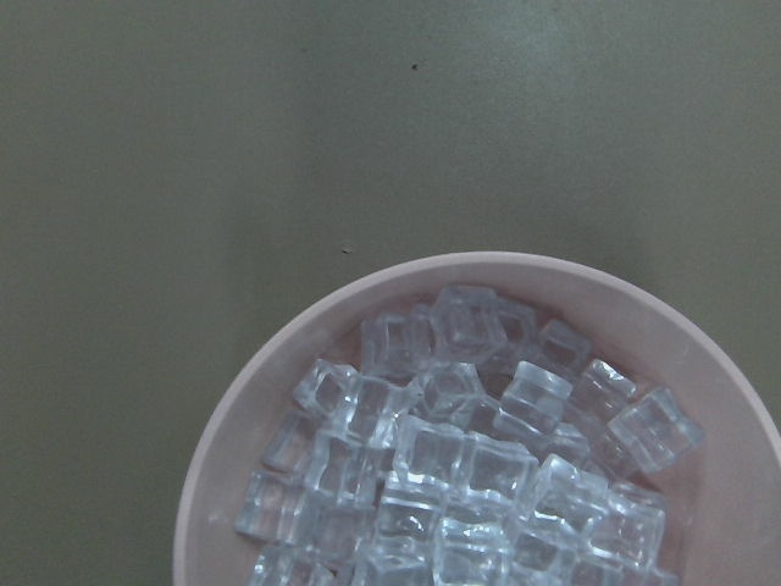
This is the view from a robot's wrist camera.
From this photo, how wide is the ice at (654,430)?
0.9 inches
What's the depth of the bowl in this frame?
8.1 inches
How much is the distance from the bowl at (723,537) to the ice at (654,430)?
1.7 inches
